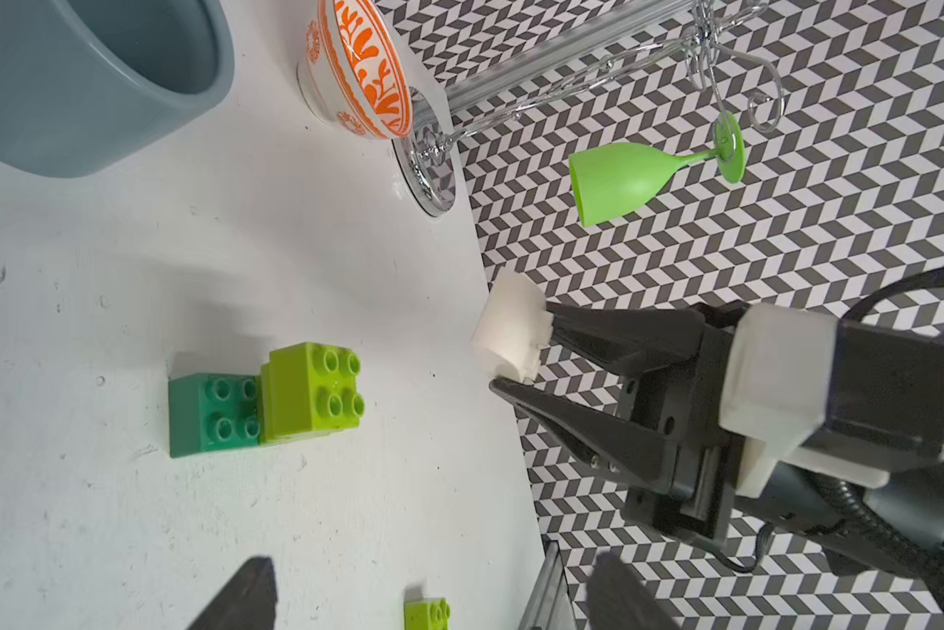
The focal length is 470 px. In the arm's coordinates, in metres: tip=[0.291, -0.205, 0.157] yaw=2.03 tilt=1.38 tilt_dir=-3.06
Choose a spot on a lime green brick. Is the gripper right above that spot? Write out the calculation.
Lime green brick: at (312, 403)
Spot straight below the gripper: (5, 615)
Gap right in the image ≈ 0.054 m
Gap up in the image ≈ 0.075 m
Image right, in the arm's axes = (cos(yaw), sin(yaw)) = (cos(2.03), sin(2.03)) = (-0.443, 0.896)
Image up, in the arm's axes = (-sin(yaw), cos(yaw)) = (-0.896, -0.443)
Move = gap right · image right + gap up · image up = 0.054 · (-0.443, 0.896) + 0.075 · (-0.896, -0.443) = (-0.091, 0.015) m
Goal = tip + move = (0.291, -0.205) + (-0.091, 0.015) = (0.200, -0.190) m
Length of the move = √((-0.091)² + 0.015²) = 0.092 m
Lined up (within 0.02 m)? 0.092 ≥ 0.02, so no
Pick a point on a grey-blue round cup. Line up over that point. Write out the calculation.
Grey-blue round cup: at (56, 28)
Spot straight below the gripper: (5, 615)
Gap right in the image ≈ -0.086 m (measured parallel to the ground, though from here the point appears right of the landing spot)
Gap up in the image ≈ 0.119 m
Image right, in the arm's axes = (cos(yaw), sin(yaw)) = (cos(2.03), sin(2.03)) = (-0.443, 0.896)
Image up, in the arm's axes = (-sin(yaw), cos(yaw)) = (-0.896, -0.443)
Move = gap right · image right + gap up · image up = -0.086 · (-0.443, 0.896) + 0.119 · (-0.896, -0.443) = (-0.069, -0.130) m
Goal = tip + move = (0.291, -0.205) + (-0.069, -0.130) = (0.222, -0.335) m
Length of the move = √((-0.069)² + (-0.130)²) = 0.147 m
Lined up before moving (within 0.02 m)? 0.147 ≥ 0.02, so no
